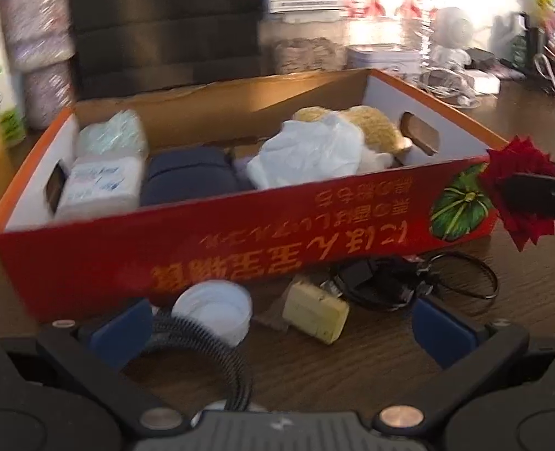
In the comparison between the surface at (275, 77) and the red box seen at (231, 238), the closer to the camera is the red box seen at (231, 238).
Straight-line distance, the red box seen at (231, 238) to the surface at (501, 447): 17.7 cm.
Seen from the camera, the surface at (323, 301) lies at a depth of 20.5 cm.
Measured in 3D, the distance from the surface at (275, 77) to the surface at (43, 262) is 29.0 cm.
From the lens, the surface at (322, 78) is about 40.7 cm away.
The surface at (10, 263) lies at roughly 18.8 cm from the camera.
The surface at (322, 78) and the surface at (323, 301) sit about 27.9 cm from each other.
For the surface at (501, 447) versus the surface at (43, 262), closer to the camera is the surface at (501, 447).
